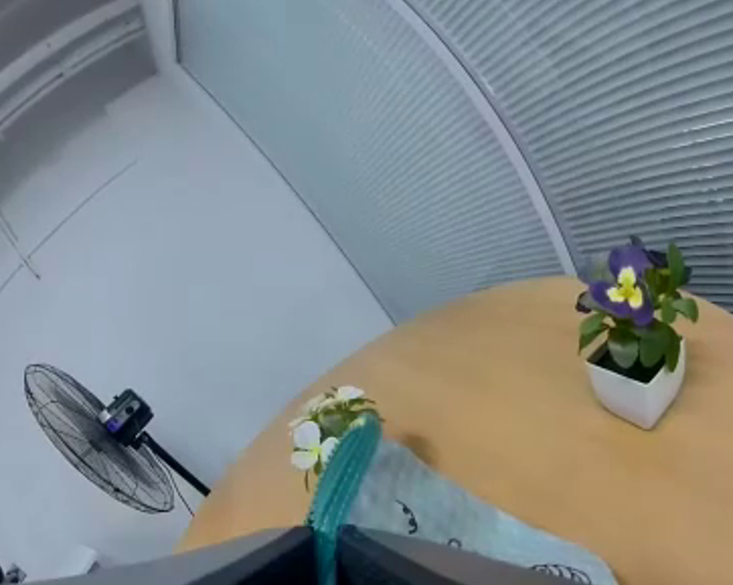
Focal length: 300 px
Q: Pixel (434, 120) and pixel (163, 290): which one is nearer to the camera?
A: pixel (434, 120)
Q: Between pixel (604, 359) and pixel (284, 118), which is nearer the lens?
A: pixel (604, 359)
Q: Camera-to-pixel (284, 272) range?
A: approx. 1.59 m
Q: Pixel (122, 173) is how far from the camera?
A: approx. 1.42 m
